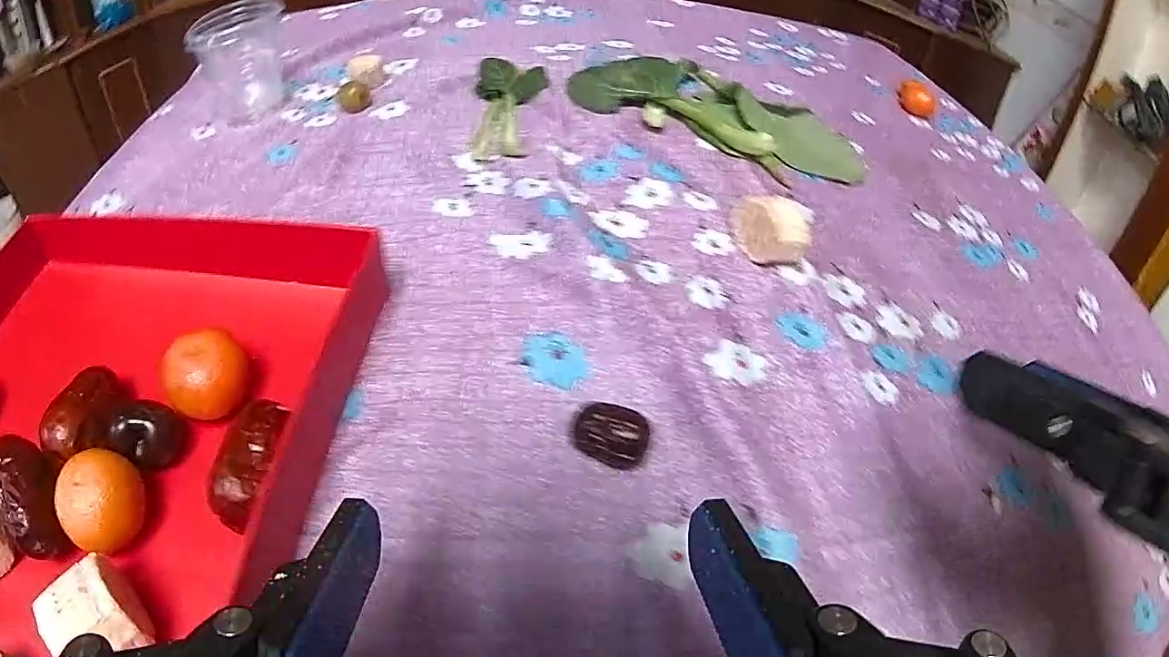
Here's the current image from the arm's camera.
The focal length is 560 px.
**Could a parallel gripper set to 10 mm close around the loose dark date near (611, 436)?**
nope

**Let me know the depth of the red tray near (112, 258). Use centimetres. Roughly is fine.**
23 cm

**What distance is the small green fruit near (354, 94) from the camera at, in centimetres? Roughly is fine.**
34 cm

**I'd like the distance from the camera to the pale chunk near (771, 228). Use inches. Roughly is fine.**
9 in

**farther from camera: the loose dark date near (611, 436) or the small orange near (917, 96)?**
the small orange

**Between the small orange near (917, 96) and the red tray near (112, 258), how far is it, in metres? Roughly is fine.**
0.66 m

